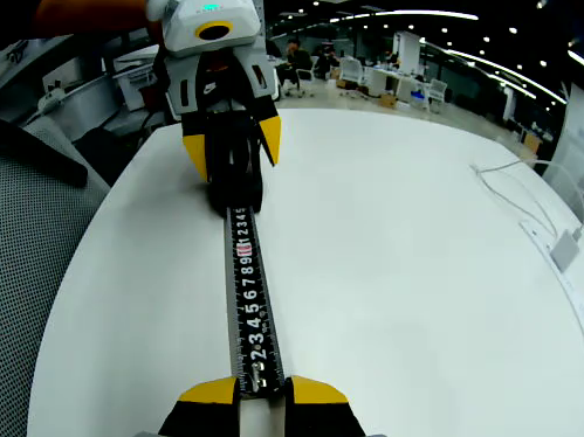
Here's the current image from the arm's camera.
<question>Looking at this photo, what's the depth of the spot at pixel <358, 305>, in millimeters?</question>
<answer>155 mm.</answer>
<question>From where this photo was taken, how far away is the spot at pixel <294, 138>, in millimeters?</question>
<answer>372 mm.</answer>
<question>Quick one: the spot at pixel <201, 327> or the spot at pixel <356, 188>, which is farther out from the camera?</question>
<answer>The spot at pixel <356, 188>.</answer>
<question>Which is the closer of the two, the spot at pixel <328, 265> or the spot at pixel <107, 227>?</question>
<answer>The spot at pixel <328, 265>.</answer>
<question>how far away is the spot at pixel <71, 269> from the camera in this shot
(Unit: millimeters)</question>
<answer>165 mm.</answer>
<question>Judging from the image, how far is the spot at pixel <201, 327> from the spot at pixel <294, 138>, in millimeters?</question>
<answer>310 mm.</answer>
